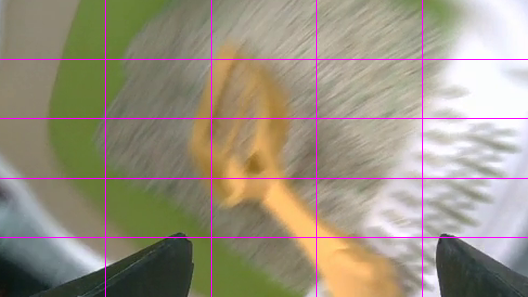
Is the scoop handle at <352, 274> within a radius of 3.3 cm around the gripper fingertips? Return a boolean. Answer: False
